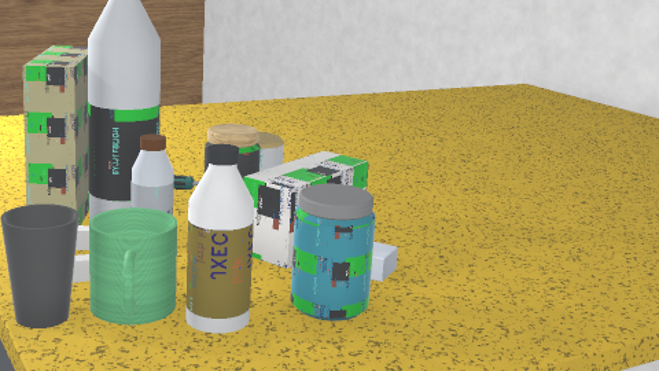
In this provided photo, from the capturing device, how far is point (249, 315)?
2.831 feet

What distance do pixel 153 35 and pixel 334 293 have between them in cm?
39.5

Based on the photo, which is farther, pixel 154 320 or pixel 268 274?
pixel 268 274

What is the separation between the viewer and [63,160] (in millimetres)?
1023

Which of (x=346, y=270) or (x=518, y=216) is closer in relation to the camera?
(x=346, y=270)

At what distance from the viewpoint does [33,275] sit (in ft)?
2.613

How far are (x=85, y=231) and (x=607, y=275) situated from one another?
0.609m

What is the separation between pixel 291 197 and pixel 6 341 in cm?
33.3

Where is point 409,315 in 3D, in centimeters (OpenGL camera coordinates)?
(8.1, -13.2, -90.6)

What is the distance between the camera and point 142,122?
1.042 meters

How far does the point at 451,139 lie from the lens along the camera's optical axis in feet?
5.381

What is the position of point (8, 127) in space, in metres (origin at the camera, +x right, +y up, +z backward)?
(-0.572, 0.103, -1.526)

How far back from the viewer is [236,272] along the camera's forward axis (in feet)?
2.709

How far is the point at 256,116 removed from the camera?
68.01 inches

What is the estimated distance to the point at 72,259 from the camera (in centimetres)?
82.0

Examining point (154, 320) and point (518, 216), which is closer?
point (154, 320)

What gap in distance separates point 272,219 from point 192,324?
0.190 meters
